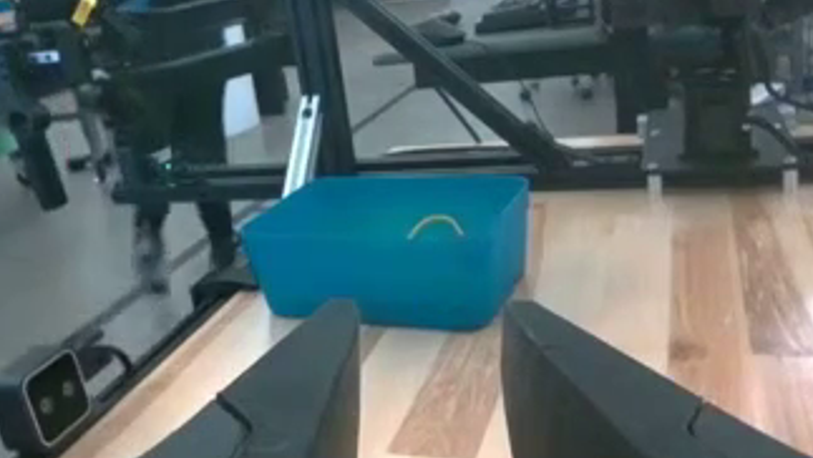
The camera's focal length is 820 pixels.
Say whether the teal-blue bin at [406, 245] is less than 30 inches from the pincer tips. Format: JSON
=> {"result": true}
